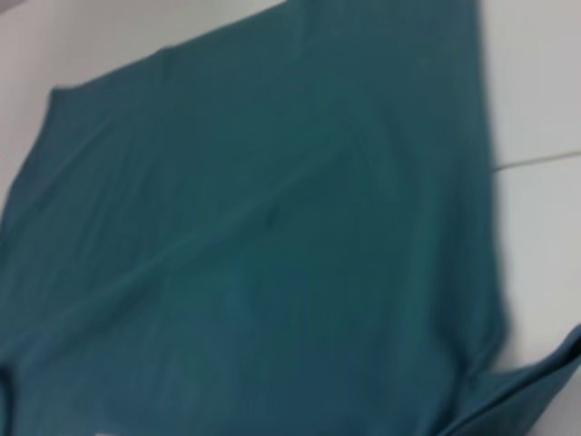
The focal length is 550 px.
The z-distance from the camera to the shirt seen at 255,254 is 41.3cm.
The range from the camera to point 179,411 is 36.6cm.
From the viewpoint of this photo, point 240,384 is 35.4cm away.
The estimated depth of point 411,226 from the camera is 35.9cm.
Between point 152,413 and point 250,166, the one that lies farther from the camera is point 250,166.
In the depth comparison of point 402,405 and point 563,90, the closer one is point 402,405.
